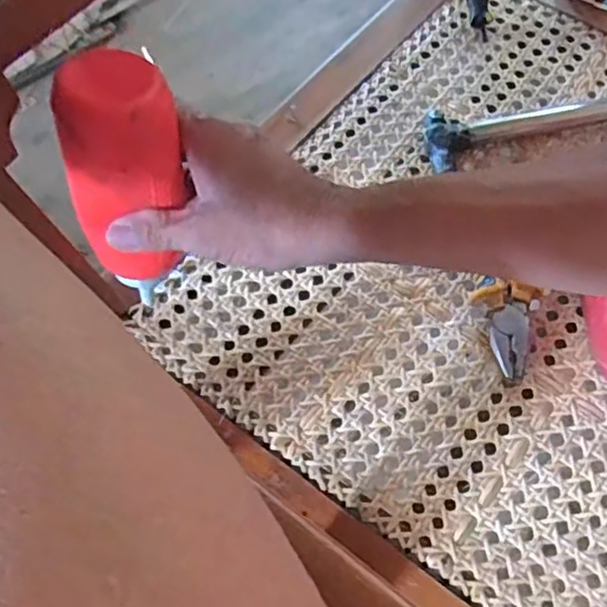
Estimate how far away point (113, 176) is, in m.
0.343
